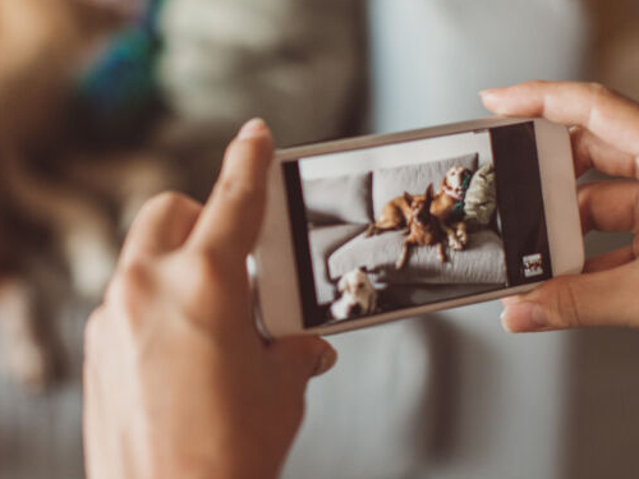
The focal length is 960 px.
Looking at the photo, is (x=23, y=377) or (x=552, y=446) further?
(x=552, y=446)

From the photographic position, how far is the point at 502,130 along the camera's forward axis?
43cm

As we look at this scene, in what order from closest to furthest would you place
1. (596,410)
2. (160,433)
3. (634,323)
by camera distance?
(160,433), (634,323), (596,410)

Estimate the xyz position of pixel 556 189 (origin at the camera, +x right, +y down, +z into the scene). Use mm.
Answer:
(104, -22, 445)

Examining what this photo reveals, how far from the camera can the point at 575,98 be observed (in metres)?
0.44

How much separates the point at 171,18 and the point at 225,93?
14cm

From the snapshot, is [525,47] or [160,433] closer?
[160,433]

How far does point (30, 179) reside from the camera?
4.11 ft

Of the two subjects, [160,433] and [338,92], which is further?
[338,92]

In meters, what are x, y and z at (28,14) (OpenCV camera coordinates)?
(-0.41, -0.32, 1.32)

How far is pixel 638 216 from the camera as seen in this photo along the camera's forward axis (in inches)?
18.4

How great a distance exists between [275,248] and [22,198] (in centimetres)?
95

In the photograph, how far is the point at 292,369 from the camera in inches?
14.2

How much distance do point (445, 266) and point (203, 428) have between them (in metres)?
0.16

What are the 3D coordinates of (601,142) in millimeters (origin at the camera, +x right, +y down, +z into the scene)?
(128, -45, 463)

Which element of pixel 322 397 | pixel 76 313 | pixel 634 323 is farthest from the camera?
pixel 76 313

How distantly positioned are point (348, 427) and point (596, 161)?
57 cm

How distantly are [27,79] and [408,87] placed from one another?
1.82 ft

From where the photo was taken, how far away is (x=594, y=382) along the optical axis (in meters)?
1.75

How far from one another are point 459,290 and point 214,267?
152 millimetres

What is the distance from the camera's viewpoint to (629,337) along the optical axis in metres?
1.39

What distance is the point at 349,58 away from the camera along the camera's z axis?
117 centimetres

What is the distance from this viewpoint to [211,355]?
299mm
